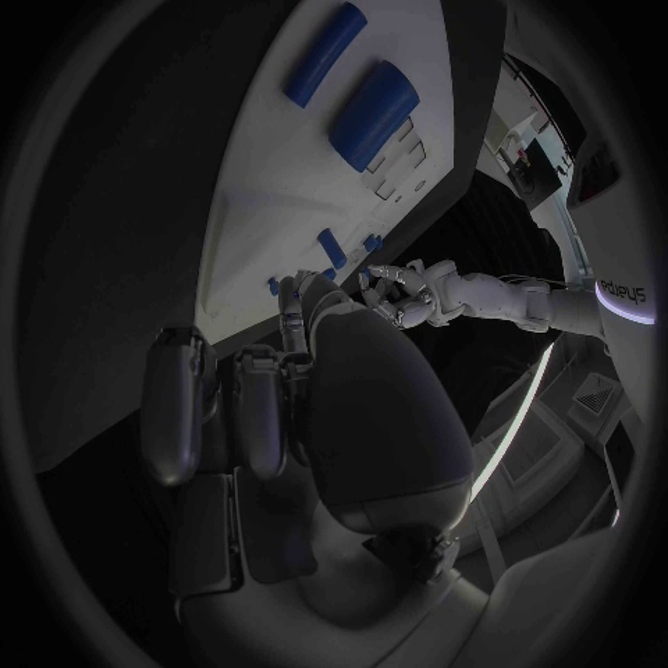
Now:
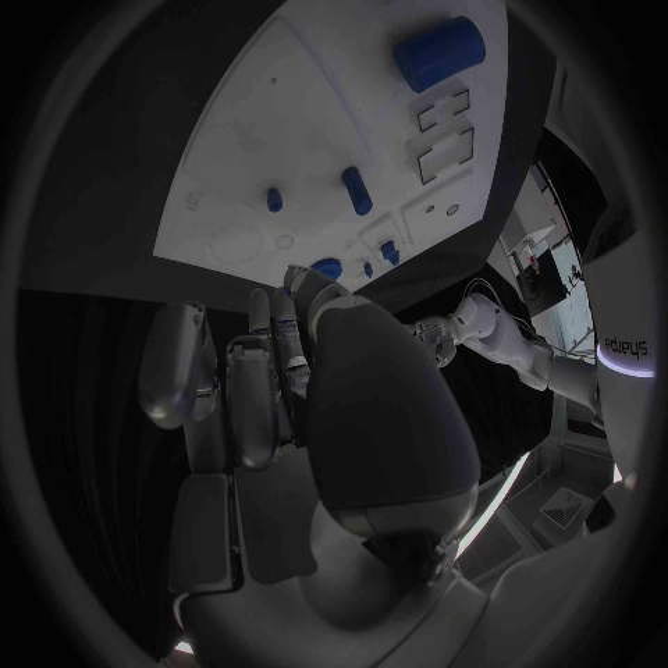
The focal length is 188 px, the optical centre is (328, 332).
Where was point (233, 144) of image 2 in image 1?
[234, 280]
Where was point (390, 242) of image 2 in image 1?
[370, 236]
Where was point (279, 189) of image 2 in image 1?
[275, 277]
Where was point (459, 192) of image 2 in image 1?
[422, 173]
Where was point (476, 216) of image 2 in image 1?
[446, 171]
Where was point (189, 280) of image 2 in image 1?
[222, 345]
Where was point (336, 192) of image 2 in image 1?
[316, 248]
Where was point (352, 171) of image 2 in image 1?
[324, 233]
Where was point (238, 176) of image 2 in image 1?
[244, 289]
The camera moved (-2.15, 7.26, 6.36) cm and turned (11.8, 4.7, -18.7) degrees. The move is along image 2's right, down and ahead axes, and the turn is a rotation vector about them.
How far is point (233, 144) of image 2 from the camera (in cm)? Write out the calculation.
Same point in image 1: (234, 280)
Lens distortion: too large to triangulate
Depth by eye ~ 9.7 cm
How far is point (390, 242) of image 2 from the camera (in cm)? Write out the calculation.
Same point in image 1: (370, 236)
Lens distortion: too large to triangulate
Depth by eye ~ 28.3 cm
